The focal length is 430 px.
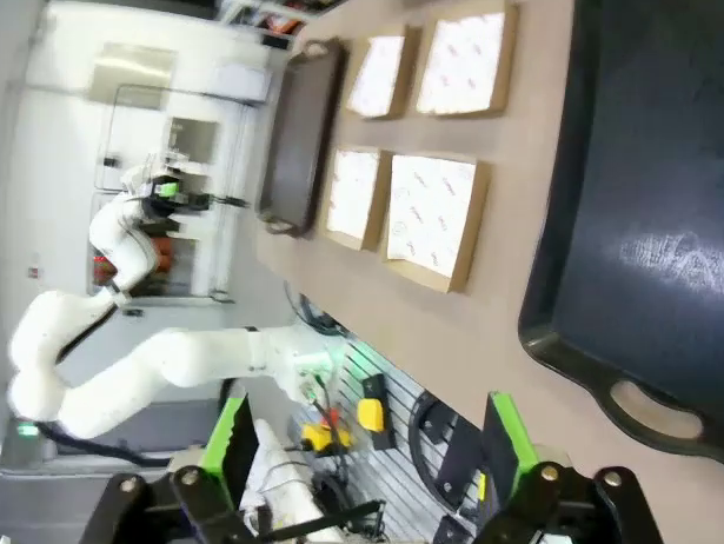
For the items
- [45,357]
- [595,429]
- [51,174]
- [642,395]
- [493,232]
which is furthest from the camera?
[51,174]

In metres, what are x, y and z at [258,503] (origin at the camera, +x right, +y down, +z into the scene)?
(-0.278, 0.618, 1.008)

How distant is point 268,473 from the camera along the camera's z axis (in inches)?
41.64

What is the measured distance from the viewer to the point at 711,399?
225mm

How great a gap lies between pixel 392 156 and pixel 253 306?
3.26m

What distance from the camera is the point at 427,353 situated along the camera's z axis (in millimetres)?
501

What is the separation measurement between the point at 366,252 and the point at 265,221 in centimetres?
40.7

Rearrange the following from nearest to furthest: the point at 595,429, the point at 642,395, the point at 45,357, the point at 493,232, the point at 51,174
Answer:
the point at 642,395 → the point at 595,429 → the point at 493,232 → the point at 45,357 → the point at 51,174

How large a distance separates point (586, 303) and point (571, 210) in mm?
81

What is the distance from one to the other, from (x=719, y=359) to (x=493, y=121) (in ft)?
1.06

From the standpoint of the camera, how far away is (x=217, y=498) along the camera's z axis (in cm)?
8.5

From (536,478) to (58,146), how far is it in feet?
13.97

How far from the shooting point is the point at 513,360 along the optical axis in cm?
39.5

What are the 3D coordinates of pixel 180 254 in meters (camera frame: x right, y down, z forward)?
(-1.763, -0.175, 3.916)

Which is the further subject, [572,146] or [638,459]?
[572,146]

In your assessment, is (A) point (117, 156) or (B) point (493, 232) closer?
(B) point (493, 232)

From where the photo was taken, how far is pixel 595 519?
0.08 m

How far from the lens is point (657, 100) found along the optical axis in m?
0.27

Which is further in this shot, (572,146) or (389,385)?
(389,385)

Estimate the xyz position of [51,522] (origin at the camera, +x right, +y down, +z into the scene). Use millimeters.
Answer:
(-2161, 1714, 2022)

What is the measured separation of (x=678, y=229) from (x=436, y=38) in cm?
39.3

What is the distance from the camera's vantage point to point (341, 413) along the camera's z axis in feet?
2.99

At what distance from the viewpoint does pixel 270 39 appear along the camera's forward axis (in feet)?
10.94
